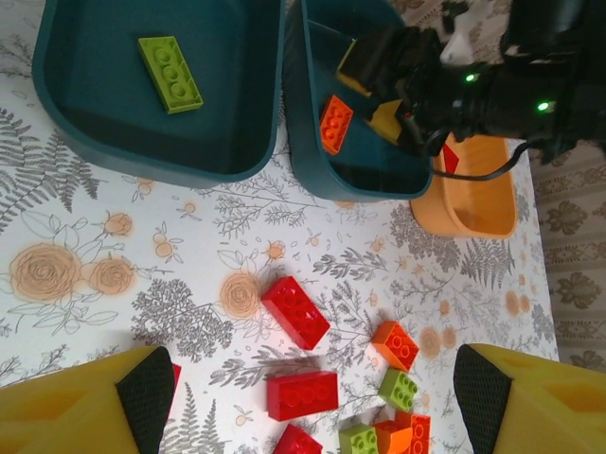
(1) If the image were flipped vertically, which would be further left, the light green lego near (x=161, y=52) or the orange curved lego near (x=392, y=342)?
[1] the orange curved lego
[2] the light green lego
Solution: [2]
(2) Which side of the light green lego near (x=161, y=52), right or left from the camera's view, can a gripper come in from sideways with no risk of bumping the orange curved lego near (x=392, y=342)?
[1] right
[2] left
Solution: [2]
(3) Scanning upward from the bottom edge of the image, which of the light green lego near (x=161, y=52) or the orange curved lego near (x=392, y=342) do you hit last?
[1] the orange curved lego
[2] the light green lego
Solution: [2]
